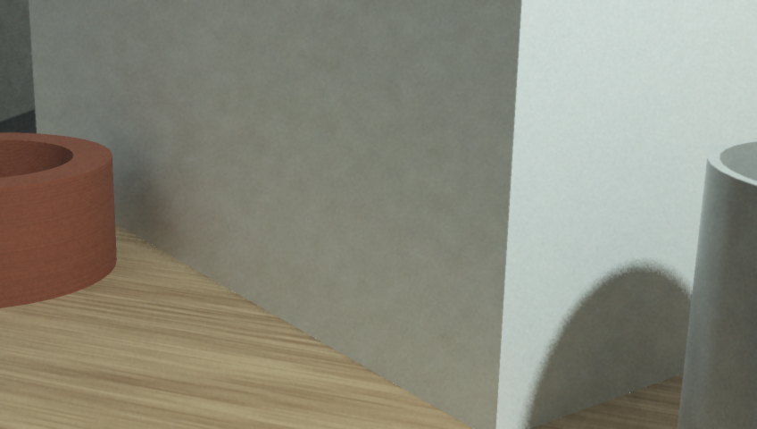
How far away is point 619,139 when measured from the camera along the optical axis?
325mm

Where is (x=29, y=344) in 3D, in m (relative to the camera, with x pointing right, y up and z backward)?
(-0.125, -0.046, -0.385)

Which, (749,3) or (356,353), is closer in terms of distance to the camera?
(749,3)

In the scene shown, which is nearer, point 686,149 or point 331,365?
point 686,149

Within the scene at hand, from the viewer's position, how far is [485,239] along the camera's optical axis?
314 mm

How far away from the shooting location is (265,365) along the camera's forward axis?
373 mm

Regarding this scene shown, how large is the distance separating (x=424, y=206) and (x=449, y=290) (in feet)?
0.088

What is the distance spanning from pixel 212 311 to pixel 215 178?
2.24 inches

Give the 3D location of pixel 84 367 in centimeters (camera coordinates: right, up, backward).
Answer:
(-10.0, -5.2, -36.7)

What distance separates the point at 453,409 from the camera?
33.7 centimetres

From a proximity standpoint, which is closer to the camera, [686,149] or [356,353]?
[686,149]

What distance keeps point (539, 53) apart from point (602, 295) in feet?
0.279

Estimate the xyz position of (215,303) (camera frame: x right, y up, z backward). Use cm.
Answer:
(-6.5, -3.5, -43.0)

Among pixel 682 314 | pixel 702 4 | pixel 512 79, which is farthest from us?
pixel 682 314

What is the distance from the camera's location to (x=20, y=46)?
15.563 ft

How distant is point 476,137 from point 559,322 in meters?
0.064

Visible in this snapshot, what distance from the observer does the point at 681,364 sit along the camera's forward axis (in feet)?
1.225

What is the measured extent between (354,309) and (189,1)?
0.500 ft

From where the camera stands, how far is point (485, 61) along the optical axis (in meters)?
0.303

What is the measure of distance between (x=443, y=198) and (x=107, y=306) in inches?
6.48

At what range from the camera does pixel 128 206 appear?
518 millimetres

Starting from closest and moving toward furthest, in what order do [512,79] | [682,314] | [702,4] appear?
[512,79] → [702,4] → [682,314]

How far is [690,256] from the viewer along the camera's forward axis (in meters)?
0.362
